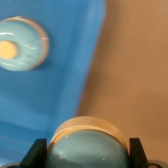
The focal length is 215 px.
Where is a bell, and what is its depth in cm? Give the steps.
Position in the image: (18, 43)
Opposite edges: (18, 16), (18, 71)
Size in the image = 71 - 16 = 55 px
Real size ≈ 6.2 cm
Distance = focal length × real size / size in the image = 215 × 6.2 / 55 = 24.2 cm
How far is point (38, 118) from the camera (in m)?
0.297
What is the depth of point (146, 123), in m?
0.293
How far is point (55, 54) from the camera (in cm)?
26.9
